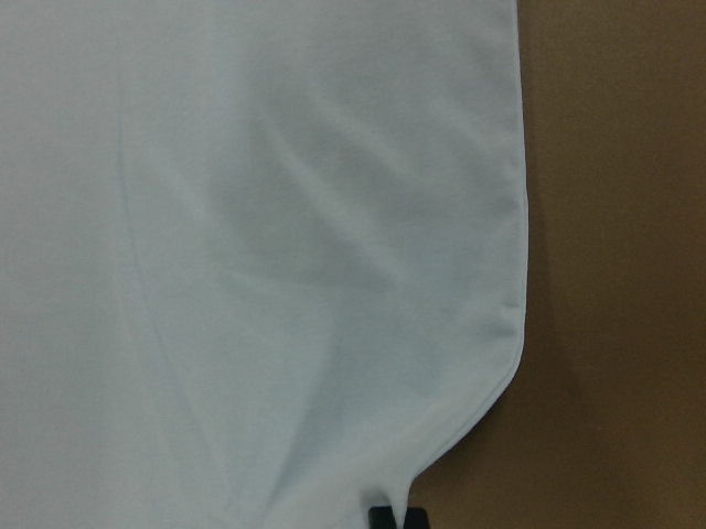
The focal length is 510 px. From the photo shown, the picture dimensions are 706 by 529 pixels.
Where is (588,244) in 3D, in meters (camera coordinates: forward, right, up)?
(0.211, 0.097, 0.008)

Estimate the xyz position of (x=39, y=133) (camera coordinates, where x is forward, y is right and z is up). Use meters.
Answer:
(0.276, -0.171, 0.070)

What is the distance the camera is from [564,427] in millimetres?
210

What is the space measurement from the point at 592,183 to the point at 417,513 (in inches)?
5.76

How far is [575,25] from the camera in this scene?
216 millimetres

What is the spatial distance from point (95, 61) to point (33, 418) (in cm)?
19.2

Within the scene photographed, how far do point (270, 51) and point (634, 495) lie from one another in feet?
0.826

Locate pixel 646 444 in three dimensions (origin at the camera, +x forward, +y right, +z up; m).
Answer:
(0.203, 0.117, -0.073)

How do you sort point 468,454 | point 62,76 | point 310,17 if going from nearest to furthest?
point 468,454
point 310,17
point 62,76

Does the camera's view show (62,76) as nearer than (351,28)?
No

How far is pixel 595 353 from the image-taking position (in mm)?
209

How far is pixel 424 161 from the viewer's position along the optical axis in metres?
0.227

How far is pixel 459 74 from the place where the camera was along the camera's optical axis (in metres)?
0.226

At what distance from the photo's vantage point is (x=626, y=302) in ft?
0.679

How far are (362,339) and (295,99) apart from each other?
4.63 inches

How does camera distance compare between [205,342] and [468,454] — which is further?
[205,342]

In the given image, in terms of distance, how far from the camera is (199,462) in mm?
246

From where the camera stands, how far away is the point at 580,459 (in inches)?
8.19

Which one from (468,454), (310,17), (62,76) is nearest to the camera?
(468,454)

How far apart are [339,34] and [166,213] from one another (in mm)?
121

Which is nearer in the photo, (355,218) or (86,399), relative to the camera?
(355,218)

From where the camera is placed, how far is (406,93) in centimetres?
23.0

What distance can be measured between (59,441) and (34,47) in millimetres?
213
